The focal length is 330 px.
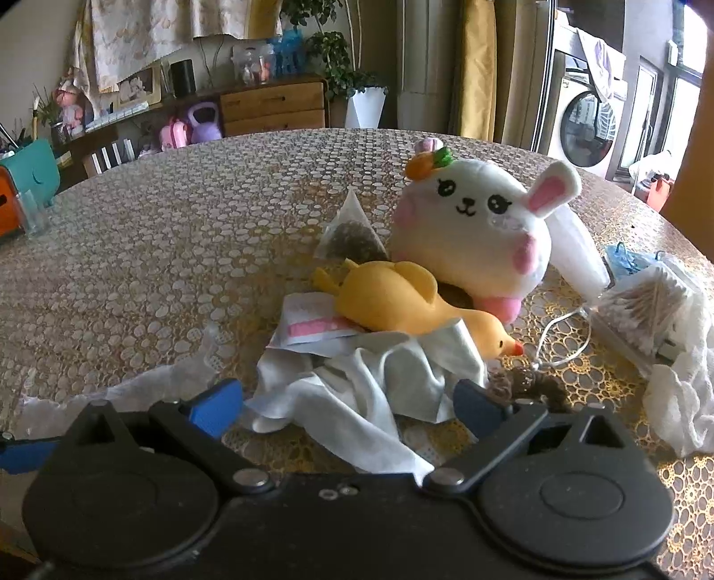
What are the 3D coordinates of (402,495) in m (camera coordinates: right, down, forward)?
(0.009, 0.034, 0.052)

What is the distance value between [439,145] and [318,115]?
148.3 centimetres

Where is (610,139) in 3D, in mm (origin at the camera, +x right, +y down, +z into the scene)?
(1554, -990, 1339)

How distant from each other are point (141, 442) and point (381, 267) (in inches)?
5.64

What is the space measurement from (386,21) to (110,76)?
59.44 inches

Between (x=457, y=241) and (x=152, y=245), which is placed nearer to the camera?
(x=457, y=241)

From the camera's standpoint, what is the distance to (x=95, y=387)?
17.0 cm

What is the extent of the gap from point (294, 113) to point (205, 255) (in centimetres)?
145.0

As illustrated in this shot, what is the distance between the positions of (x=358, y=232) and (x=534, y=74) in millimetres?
1503

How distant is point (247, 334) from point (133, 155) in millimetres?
1903

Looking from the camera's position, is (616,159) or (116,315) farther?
(616,159)

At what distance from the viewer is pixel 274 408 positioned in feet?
0.47

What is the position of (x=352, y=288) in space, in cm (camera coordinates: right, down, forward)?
(0.1, -0.9, 18.5)

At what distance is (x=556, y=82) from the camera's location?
110.6 centimetres

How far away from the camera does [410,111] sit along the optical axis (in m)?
1.49

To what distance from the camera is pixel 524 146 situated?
4.292 ft

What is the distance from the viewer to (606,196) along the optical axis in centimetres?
38.3

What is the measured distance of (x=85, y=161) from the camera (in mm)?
1309

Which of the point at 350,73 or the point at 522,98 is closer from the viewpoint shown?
the point at 522,98

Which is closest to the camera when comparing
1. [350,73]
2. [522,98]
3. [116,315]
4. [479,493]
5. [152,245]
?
[479,493]

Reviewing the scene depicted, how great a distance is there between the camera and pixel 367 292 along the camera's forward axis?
178mm

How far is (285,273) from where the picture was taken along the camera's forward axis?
247mm

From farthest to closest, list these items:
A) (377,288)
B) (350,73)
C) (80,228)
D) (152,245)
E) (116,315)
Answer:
(350,73), (80,228), (152,245), (116,315), (377,288)
